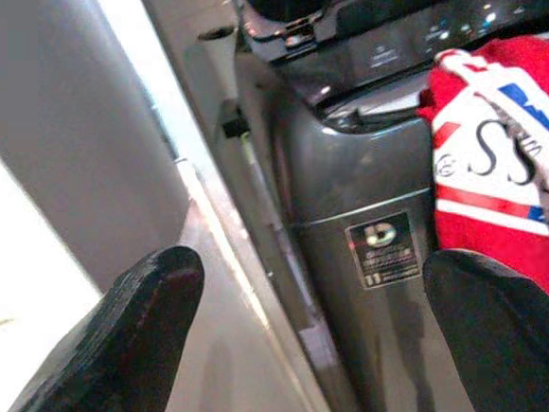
1. which is deeper the label near x=381, y=245 or the uppermost red garment
The label, I'd say.
2. I'd like to know the width of the label near x=381, y=245. Answer in inches.
Just about 2.1 inches.
